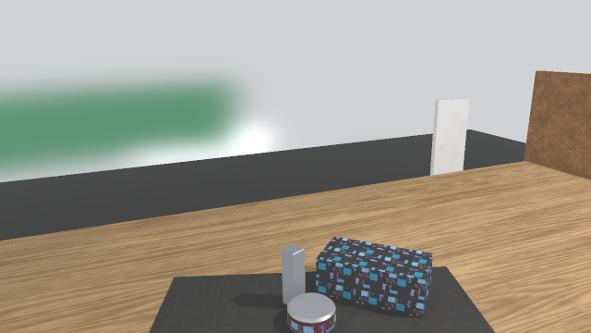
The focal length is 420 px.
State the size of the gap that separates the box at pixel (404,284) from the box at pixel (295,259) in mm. 37
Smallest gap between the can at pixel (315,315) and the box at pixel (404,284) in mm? 44
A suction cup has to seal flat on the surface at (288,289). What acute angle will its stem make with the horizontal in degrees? 0
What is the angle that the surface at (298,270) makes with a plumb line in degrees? 0
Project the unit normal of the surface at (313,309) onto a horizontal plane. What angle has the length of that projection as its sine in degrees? 0
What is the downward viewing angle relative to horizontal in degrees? 16
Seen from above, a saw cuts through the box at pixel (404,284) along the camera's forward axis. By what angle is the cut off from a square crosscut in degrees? 24
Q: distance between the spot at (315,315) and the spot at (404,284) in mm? 169
